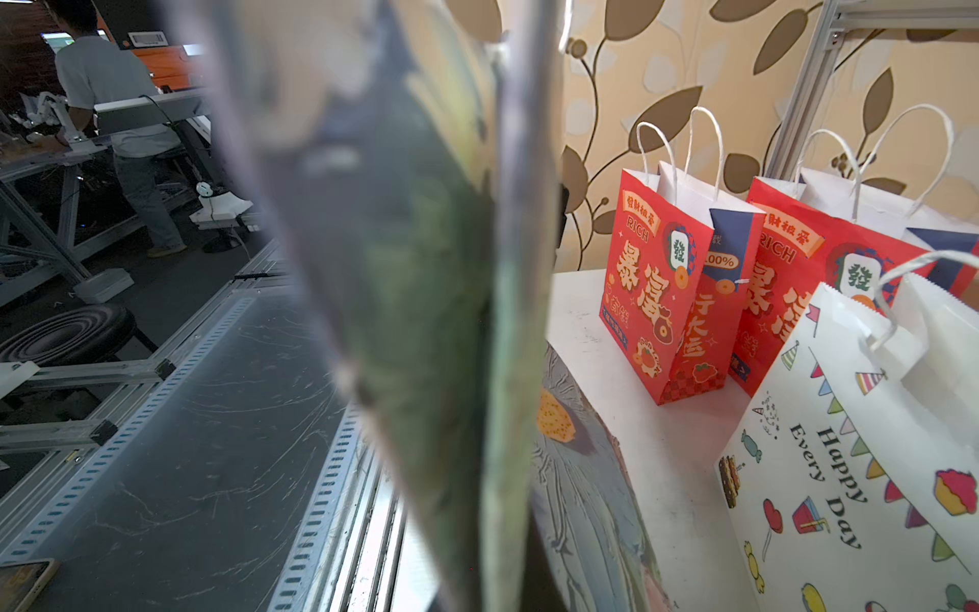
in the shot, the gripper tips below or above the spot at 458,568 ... Above.
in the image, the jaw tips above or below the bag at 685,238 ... Below.
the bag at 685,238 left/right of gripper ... Right.
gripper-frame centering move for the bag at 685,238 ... 21.3 cm right, 3.1 cm down.
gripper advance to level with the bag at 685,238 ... 32.5 cm.
